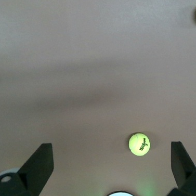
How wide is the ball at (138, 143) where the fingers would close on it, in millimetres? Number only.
68

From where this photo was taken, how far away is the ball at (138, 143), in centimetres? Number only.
63.1

